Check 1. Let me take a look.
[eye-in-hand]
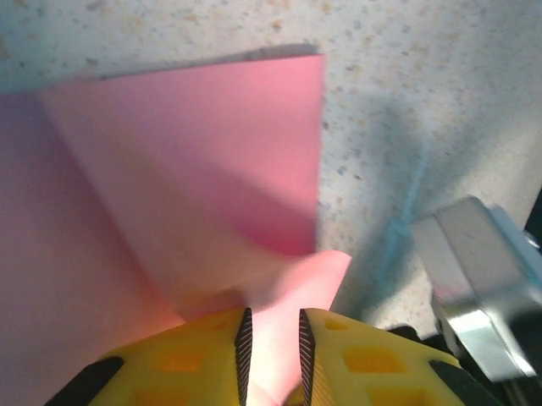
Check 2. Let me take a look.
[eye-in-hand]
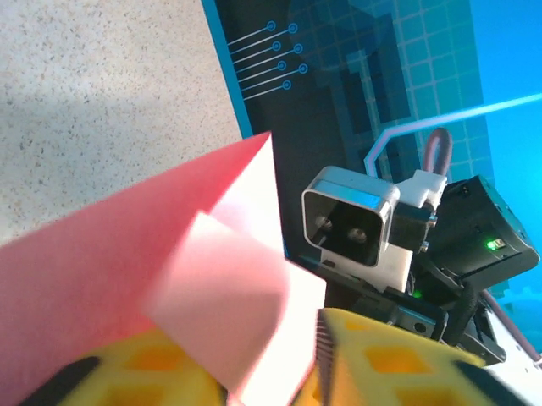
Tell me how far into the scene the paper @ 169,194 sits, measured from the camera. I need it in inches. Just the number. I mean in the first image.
3.0

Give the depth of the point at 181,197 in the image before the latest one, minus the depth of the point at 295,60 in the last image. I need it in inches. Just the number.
-21.6

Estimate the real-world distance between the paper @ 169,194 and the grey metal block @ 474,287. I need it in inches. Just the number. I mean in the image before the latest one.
3.2

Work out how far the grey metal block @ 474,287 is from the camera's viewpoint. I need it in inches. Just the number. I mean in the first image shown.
3.3

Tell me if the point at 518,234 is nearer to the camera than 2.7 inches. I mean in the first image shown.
no

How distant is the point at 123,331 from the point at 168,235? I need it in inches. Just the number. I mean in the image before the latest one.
1.0

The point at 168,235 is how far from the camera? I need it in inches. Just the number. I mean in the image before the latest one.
3.1

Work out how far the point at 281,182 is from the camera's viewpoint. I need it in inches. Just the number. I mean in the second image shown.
27.9

